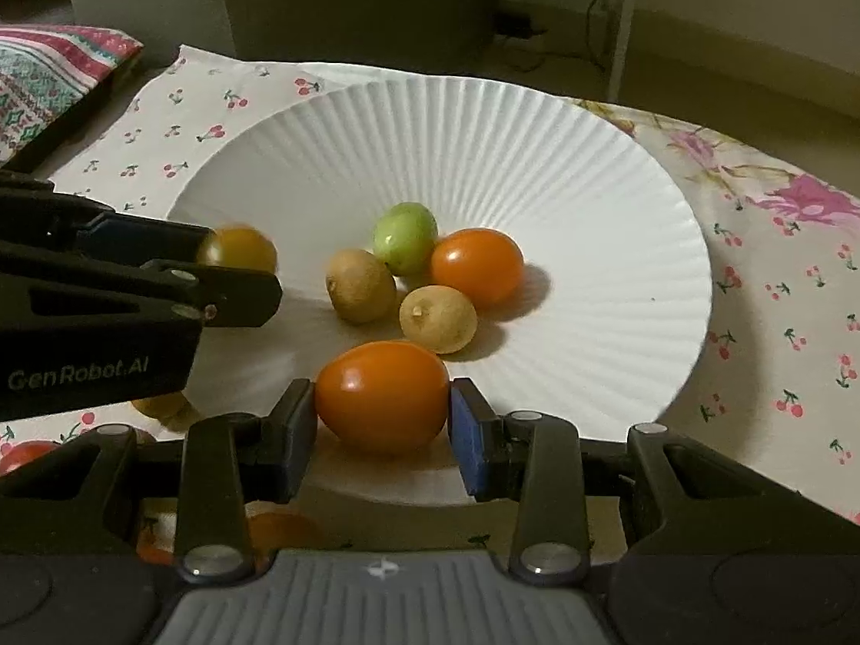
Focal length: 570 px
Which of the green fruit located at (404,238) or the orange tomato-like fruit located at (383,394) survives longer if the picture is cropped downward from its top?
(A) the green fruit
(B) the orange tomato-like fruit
(B) the orange tomato-like fruit
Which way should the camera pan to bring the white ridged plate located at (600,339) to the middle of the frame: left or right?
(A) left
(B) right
(B) right
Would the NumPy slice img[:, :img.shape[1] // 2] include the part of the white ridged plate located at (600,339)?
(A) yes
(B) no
(B) no
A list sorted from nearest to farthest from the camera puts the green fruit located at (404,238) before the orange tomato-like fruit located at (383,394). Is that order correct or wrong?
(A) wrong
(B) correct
(A) wrong
